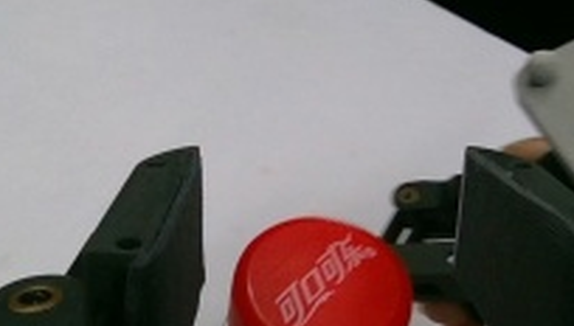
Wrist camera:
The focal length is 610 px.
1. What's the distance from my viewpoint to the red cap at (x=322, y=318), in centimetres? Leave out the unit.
9
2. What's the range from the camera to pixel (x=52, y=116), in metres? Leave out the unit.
0.38
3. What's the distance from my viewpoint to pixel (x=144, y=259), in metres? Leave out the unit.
0.08
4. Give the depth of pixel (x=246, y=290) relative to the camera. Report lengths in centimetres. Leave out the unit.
9
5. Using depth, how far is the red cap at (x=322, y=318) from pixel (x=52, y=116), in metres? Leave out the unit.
0.33
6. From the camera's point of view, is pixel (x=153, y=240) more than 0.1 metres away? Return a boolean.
false
